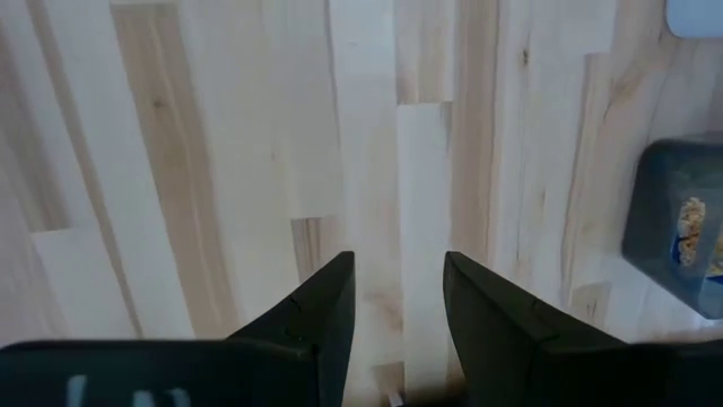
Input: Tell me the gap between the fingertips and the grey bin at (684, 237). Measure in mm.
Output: The grey bin at (684, 237) is 312 millimeters away.
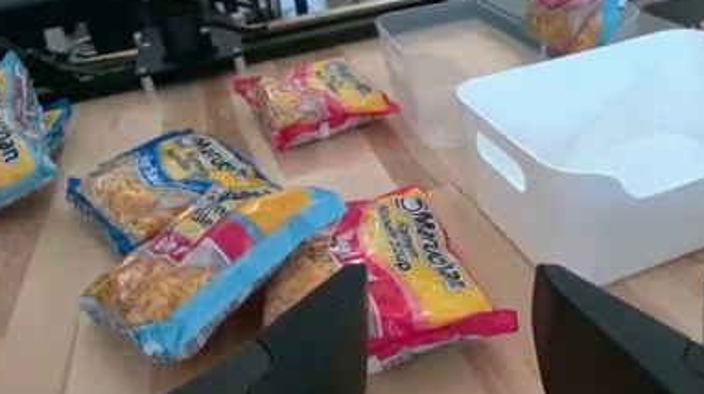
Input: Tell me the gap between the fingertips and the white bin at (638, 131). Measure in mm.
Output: The white bin is 398 millimeters away.
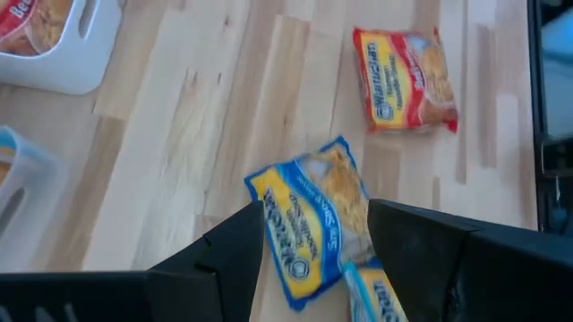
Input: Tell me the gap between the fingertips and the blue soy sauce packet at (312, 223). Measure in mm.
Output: The blue soy sauce packet at (312, 223) is 178 millimeters away.
